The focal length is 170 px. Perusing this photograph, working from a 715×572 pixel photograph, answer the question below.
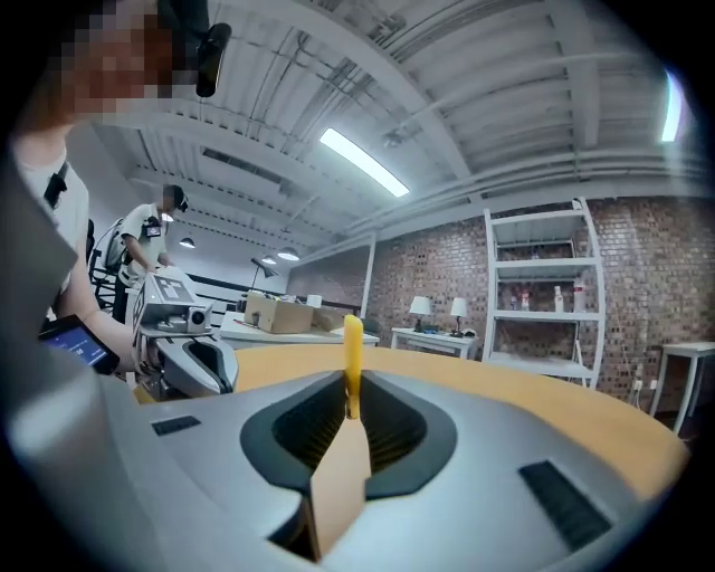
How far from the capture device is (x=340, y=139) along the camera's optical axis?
3.995 feet

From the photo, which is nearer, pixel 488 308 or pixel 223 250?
pixel 488 308

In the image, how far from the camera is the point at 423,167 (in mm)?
1908

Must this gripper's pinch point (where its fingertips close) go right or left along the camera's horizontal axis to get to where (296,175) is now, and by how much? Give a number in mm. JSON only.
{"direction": "left", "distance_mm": 839}

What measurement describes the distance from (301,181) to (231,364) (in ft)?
8.712

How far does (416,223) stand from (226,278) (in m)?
5.042

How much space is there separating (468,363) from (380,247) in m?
2.793

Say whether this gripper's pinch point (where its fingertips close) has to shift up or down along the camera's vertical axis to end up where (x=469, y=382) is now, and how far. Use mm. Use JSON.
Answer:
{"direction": "down", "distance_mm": 223}

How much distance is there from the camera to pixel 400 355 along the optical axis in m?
0.639

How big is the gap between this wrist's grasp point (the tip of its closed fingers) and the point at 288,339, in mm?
584

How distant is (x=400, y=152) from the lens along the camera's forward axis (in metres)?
1.773

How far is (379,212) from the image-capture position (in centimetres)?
266.2

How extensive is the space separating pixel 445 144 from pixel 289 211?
10.955 ft

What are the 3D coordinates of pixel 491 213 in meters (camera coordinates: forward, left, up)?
(1.734, -1.745, 0.887)

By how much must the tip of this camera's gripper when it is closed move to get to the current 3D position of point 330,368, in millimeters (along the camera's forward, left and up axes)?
(302, 58, -169)

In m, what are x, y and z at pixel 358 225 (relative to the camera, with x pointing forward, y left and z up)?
(3.339, -0.058, 1.181)

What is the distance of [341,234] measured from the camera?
425.8cm

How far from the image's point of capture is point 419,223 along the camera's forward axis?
8.383ft

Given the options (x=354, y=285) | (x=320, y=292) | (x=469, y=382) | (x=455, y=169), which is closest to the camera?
(x=469, y=382)

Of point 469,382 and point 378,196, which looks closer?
point 469,382

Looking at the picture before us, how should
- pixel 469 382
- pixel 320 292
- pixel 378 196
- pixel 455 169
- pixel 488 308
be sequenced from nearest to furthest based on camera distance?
pixel 469 382 → pixel 488 308 → pixel 455 169 → pixel 378 196 → pixel 320 292

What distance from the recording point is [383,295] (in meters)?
2.872

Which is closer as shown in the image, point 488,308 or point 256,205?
point 488,308

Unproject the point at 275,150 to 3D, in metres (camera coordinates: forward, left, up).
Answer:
(1.867, 1.114, 1.855)

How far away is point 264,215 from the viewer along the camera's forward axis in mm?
3415

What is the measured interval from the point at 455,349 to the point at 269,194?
3325 mm

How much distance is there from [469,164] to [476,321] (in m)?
1.972
